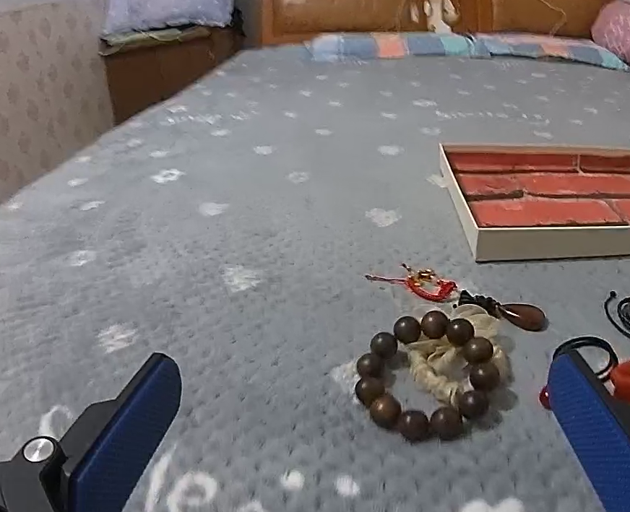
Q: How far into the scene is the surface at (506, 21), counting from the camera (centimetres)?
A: 169.7
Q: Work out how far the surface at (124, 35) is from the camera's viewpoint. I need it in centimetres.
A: 178.9
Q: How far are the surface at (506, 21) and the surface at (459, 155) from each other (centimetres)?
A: 160.1
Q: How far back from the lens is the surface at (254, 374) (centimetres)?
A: 30.2
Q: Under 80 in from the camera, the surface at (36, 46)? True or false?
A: true
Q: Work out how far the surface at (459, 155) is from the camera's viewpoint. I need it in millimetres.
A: 576
